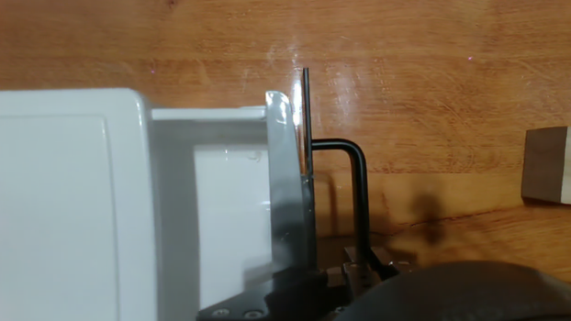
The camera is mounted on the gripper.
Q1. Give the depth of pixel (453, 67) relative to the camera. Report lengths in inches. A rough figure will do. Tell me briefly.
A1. Pixel (453, 67) is at a depth of 14 in.

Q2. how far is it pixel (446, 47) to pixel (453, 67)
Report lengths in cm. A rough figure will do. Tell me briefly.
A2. Taking depth into account, pixel (446, 47) and pixel (453, 67) are 2 cm apart.

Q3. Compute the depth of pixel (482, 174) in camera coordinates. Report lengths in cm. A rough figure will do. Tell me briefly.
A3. Along the camera's viewing axis, pixel (482, 174) is 36 cm out.

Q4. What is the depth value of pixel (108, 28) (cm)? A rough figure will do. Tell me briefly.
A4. Along the camera's viewing axis, pixel (108, 28) is 37 cm out.

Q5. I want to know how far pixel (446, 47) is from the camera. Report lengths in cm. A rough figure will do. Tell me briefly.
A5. Pixel (446, 47) is at a depth of 36 cm.

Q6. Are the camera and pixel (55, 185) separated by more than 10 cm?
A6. yes

